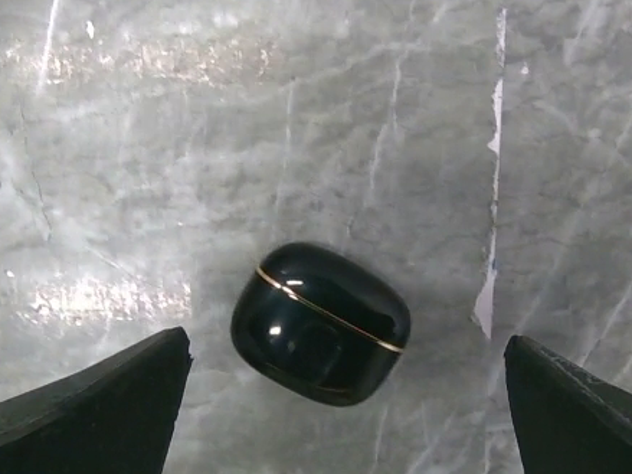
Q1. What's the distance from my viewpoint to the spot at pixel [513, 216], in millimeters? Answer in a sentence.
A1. The spot at pixel [513, 216] is at a depth of 186 millimeters.

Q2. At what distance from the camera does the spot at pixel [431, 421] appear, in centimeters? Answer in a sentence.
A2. The camera is separated from the spot at pixel [431, 421] by 19.8 centimeters.

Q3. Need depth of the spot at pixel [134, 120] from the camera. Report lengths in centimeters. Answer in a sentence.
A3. The z-distance from the camera to the spot at pixel [134, 120] is 18.2 centimeters.

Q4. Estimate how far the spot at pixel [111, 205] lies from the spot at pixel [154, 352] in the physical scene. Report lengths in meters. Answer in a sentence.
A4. Measured point to point, the spot at pixel [154, 352] and the spot at pixel [111, 205] are 0.072 meters apart.

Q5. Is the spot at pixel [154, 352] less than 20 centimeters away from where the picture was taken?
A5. yes

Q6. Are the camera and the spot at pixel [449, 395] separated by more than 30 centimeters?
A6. no

